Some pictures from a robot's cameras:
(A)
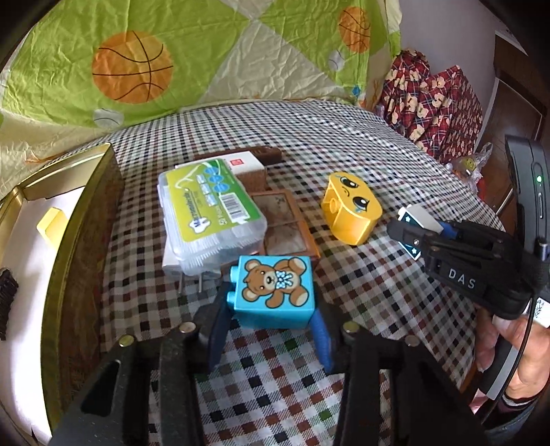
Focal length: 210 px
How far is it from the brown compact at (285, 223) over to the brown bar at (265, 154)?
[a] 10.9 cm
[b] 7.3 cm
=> [a] 10.9 cm
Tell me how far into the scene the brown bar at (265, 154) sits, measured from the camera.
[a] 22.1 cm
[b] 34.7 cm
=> [a] 22.1 cm
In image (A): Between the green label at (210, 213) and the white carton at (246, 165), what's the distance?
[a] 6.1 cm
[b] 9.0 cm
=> [b] 9.0 cm
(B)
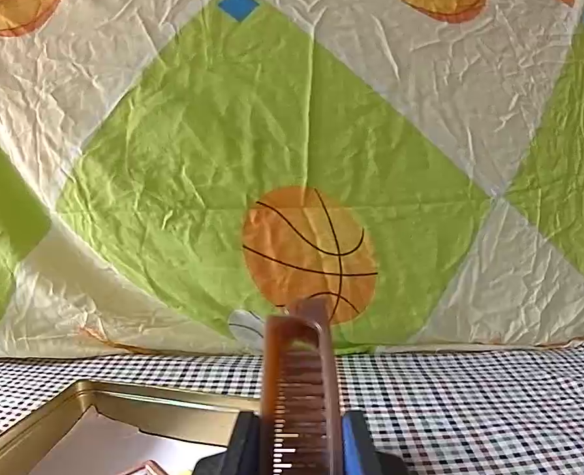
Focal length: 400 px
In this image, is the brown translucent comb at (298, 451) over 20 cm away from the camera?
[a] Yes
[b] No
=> [b] No
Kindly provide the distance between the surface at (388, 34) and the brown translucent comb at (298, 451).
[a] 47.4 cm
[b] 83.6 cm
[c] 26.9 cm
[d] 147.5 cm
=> [a] 47.4 cm
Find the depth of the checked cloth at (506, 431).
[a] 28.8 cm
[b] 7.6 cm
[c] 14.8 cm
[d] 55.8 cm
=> [a] 28.8 cm
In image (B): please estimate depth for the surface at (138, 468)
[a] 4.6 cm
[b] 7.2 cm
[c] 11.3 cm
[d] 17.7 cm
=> [d] 17.7 cm
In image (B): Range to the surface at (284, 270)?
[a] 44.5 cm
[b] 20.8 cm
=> [a] 44.5 cm
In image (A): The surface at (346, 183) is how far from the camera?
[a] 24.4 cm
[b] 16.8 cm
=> [b] 16.8 cm
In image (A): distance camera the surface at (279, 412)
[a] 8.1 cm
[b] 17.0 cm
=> [a] 8.1 cm
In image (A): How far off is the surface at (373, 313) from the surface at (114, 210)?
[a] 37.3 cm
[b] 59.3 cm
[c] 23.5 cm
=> [c] 23.5 cm
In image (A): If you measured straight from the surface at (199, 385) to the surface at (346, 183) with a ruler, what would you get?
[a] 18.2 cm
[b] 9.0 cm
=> [a] 18.2 cm
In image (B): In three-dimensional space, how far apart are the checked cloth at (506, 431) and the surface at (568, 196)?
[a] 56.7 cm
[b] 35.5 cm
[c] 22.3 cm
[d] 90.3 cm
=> [b] 35.5 cm
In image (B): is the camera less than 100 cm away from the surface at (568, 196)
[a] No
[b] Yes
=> [b] Yes
